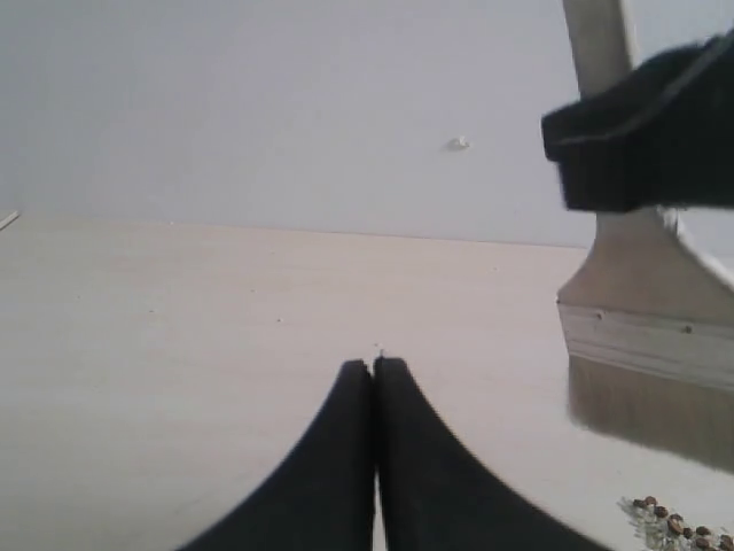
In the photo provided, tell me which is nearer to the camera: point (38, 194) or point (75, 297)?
point (75, 297)

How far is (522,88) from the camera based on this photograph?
616 mm

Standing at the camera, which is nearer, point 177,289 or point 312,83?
point 177,289

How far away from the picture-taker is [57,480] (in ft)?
1.163

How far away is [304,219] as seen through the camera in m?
0.693

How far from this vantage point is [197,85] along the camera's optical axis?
610 mm

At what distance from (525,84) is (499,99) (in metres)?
0.031

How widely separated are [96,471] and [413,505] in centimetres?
36.2

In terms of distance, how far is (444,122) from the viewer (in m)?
0.634

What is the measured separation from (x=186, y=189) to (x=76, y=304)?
0.199 meters

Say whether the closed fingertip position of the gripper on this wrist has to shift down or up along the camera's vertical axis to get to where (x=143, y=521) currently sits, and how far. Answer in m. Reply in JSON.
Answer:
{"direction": "down", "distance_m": 0.127}

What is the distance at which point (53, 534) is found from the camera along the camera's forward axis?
12.66 inches

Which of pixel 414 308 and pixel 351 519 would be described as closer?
pixel 351 519

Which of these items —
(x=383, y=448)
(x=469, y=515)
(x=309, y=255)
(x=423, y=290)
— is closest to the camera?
(x=469, y=515)

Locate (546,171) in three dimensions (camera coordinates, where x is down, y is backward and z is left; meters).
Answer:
(-0.092, -0.665, -0.213)

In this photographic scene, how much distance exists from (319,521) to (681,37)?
665 millimetres

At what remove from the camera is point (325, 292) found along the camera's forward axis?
1.884 ft

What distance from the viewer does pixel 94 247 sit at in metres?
0.624

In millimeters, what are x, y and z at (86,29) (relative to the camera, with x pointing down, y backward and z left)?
(-225, -581, 283)

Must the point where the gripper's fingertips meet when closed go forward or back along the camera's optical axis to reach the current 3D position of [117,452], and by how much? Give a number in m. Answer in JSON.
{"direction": "forward", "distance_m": 0.256}

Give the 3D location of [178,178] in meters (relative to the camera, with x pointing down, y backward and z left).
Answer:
(-0.084, -0.665, 0.219)

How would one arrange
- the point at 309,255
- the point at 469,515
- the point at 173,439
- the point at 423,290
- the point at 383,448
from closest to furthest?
1. the point at 469,515
2. the point at 383,448
3. the point at 173,439
4. the point at 423,290
5. the point at 309,255

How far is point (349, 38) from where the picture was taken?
587mm

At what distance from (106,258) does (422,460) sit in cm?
59.9

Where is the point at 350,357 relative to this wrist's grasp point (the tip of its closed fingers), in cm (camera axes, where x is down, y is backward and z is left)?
(6.0, -36.2, 1.4)

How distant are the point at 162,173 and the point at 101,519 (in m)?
0.419

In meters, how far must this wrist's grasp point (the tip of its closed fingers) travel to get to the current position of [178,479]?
0.292
